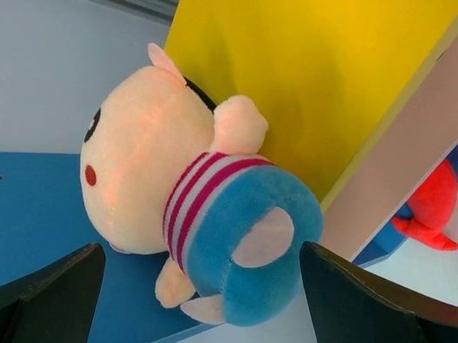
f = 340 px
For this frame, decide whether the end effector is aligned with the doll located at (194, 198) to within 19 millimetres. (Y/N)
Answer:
Y.
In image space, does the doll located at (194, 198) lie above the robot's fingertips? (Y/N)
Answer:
Y.
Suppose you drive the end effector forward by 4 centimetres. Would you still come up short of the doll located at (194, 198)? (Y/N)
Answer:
N.
